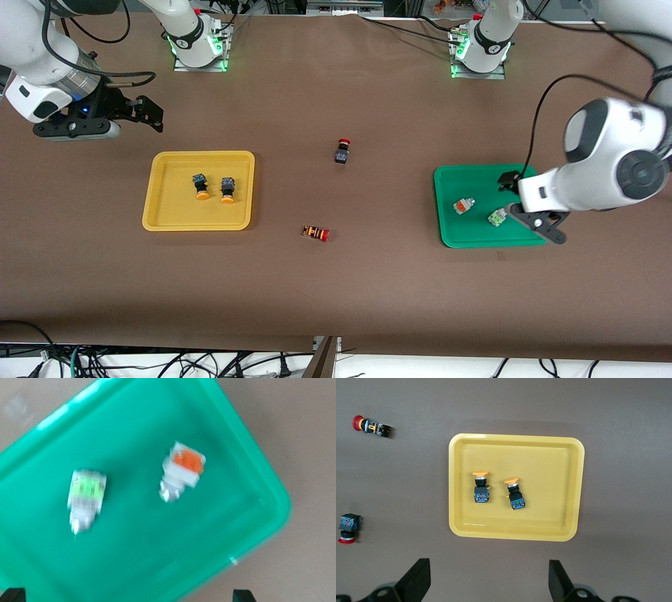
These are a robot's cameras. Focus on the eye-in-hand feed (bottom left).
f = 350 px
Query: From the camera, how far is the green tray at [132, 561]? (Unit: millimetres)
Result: approx. 440 mm
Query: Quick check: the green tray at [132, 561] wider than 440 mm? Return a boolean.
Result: false
